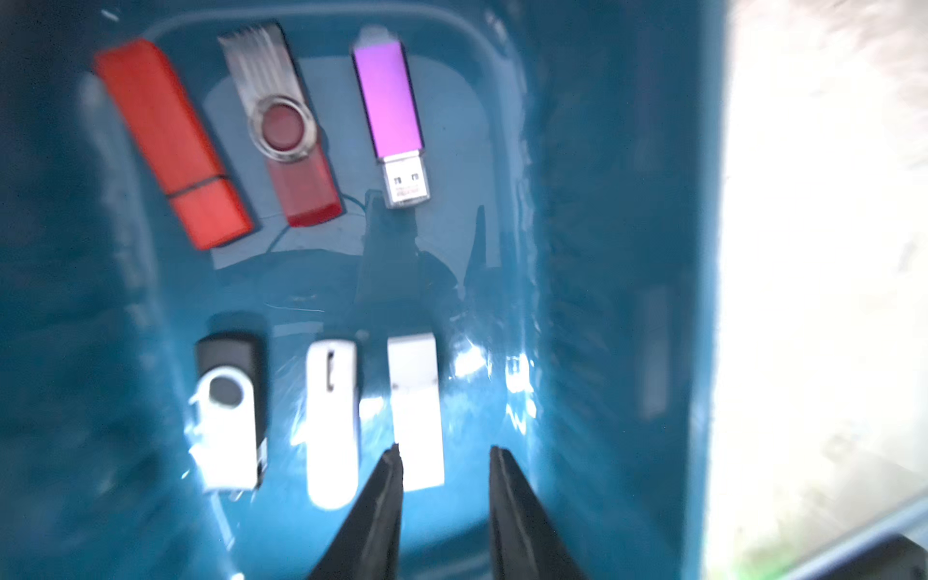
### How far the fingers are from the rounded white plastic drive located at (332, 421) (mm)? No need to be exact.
47 mm

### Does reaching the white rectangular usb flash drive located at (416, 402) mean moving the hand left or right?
Left

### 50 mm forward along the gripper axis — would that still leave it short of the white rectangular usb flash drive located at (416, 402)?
No

